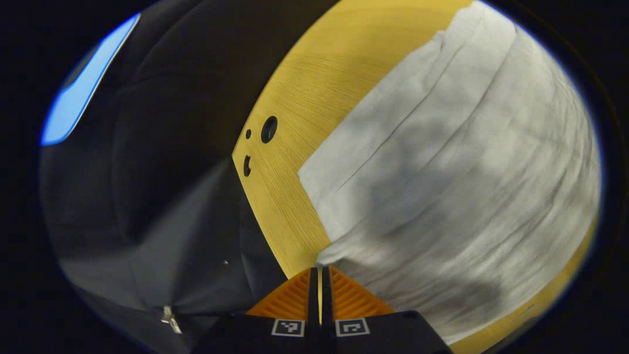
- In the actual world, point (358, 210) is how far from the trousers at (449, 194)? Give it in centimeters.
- 8.4 cm
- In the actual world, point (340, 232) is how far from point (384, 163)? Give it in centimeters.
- 8.7 cm
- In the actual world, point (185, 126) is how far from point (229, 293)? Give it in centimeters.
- 48.9 cm
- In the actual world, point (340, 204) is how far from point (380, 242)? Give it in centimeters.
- 6.0 cm
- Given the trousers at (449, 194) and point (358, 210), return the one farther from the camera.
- point (358, 210)
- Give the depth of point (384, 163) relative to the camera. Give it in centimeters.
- 16.1 cm
